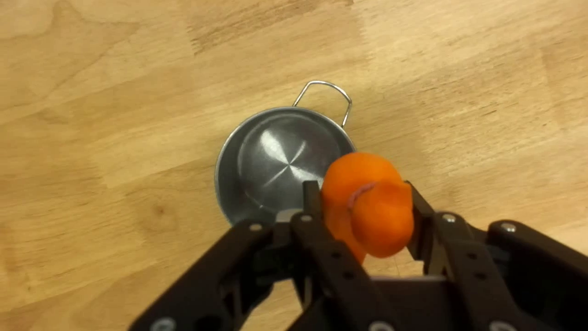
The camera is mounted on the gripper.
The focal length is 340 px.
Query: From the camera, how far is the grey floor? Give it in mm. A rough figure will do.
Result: not found
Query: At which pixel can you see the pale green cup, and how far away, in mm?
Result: can't see any pale green cup
